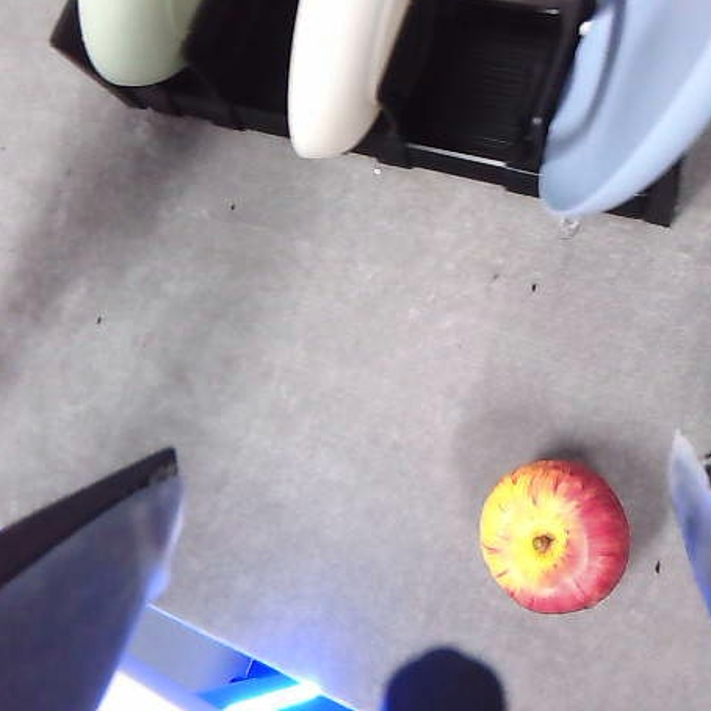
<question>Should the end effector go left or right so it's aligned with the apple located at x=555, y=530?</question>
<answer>right</answer>
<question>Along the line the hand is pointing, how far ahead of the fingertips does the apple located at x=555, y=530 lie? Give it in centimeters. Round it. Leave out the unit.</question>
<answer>16</answer>
